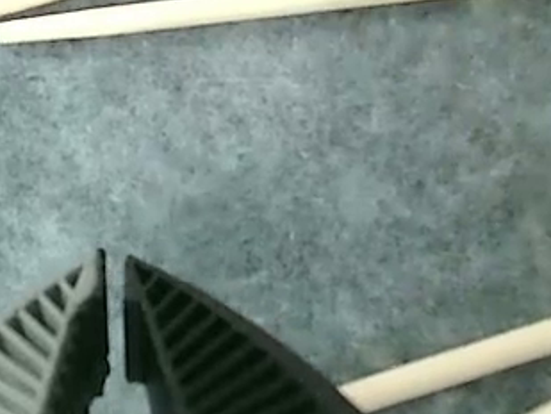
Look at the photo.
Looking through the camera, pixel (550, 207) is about 6.4 in away.
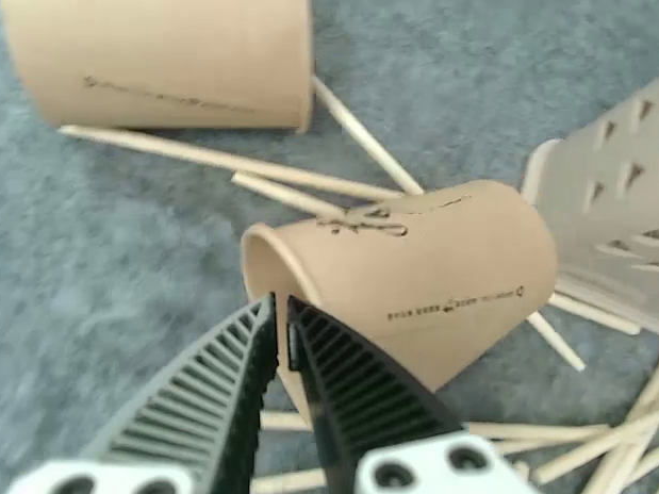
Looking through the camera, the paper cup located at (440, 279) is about 5.8 in away.
